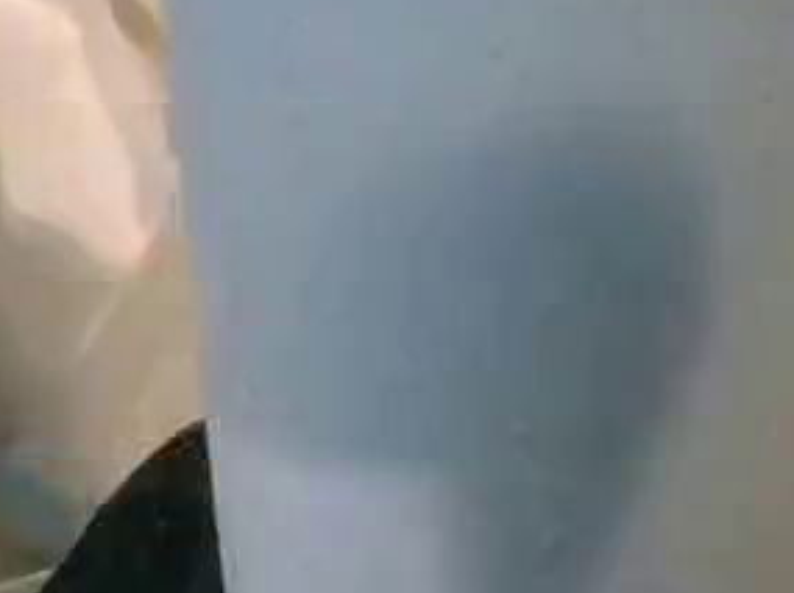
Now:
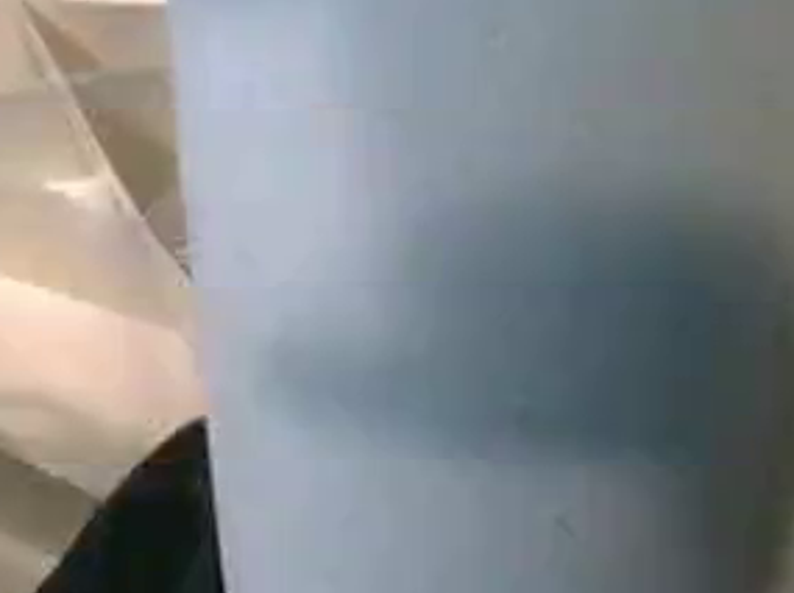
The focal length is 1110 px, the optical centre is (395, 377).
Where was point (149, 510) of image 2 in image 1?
on the gripper
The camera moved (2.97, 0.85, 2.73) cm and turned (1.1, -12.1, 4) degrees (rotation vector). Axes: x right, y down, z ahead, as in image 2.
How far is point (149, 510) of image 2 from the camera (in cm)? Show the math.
Match in image 1: it moves with the camera, so can't triangulate
Depth by eye ≈ 7.8 cm
